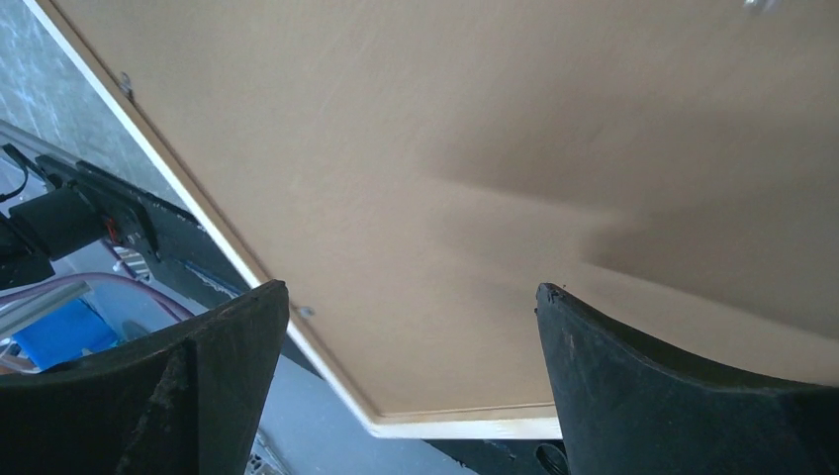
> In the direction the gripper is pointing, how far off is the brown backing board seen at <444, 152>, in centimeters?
5.2
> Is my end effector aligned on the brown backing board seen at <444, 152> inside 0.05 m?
Yes
